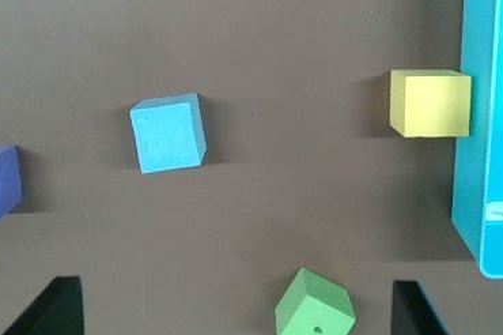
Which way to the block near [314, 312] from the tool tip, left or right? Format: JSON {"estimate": "right"}
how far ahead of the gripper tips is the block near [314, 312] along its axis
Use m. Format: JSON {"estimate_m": 0.344}
